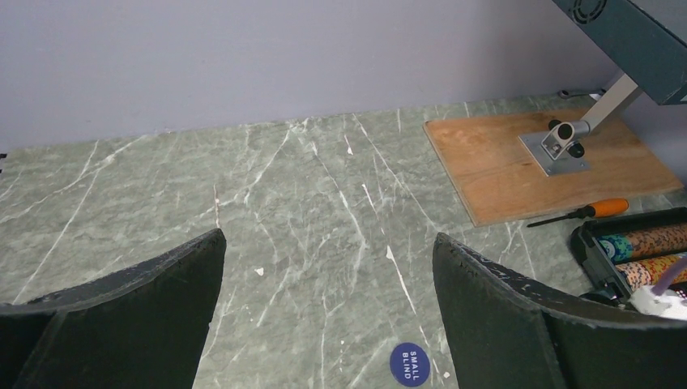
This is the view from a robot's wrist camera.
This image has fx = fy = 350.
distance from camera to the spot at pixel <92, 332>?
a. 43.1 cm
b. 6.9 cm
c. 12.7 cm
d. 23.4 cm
b
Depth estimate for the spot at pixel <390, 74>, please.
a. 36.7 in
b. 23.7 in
b
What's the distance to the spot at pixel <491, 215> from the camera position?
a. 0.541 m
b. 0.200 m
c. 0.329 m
a
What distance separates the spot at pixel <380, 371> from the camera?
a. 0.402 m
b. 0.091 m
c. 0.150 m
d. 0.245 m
a
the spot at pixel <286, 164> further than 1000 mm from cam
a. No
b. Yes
a
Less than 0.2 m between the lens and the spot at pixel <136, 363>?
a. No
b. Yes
b
